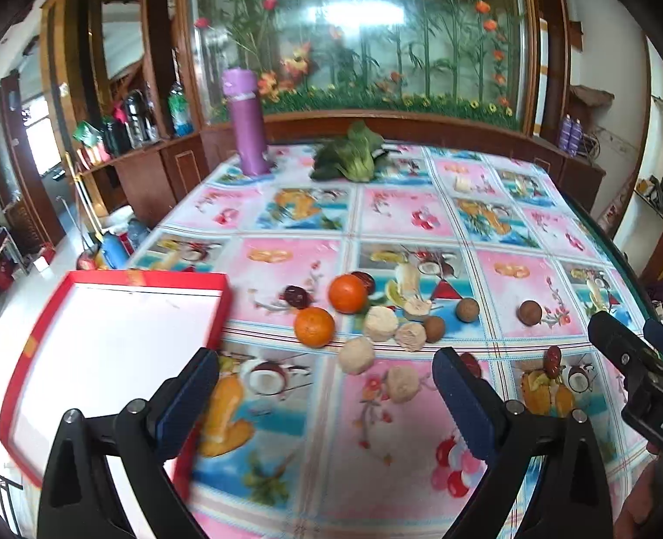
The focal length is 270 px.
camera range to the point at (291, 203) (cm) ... 39.6
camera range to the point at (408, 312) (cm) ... 22.1
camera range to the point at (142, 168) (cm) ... 115.9
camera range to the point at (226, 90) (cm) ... 38.1
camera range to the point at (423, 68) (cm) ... 99.4
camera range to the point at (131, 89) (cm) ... 114.9
